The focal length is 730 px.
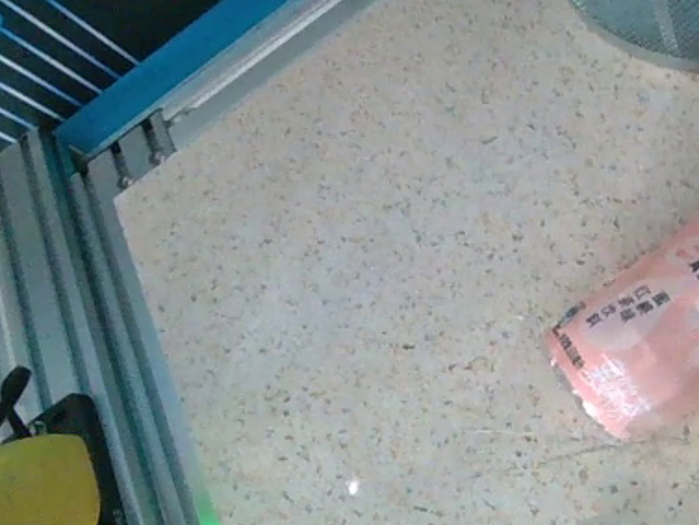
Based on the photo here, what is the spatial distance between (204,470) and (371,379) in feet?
0.36

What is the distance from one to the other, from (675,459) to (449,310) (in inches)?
5.01

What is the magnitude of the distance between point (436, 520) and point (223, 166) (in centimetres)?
25.2

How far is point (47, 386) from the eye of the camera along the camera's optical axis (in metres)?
0.49

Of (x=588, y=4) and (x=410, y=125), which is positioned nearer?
(x=588, y=4)

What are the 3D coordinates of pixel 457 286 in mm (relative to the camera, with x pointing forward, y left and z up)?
(375, -56, -12)

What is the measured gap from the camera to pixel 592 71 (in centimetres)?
37.1

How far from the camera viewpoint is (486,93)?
398mm

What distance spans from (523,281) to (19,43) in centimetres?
37.7

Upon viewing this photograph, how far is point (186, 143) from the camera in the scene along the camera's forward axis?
50.7cm

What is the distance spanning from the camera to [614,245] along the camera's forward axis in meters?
0.34

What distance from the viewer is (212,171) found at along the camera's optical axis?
47.6cm

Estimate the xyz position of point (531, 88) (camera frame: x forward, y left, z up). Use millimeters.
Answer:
(385, -100, 96)

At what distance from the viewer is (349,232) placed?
0.41m

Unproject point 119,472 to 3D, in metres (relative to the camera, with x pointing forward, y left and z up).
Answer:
(0.443, 0.129, -0.119)

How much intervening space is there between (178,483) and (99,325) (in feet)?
0.41

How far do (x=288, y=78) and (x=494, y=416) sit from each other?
0.25 m

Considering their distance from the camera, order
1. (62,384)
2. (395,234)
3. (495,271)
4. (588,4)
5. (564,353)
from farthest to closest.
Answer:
(62,384) > (395,234) > (495,271) > (588,4) > (564,353)

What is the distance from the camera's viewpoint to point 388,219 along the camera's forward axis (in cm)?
40.5

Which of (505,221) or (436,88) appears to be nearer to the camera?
(505,221)

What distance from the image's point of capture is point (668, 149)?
341 millimetres

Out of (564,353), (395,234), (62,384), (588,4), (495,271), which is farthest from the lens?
(62,384)
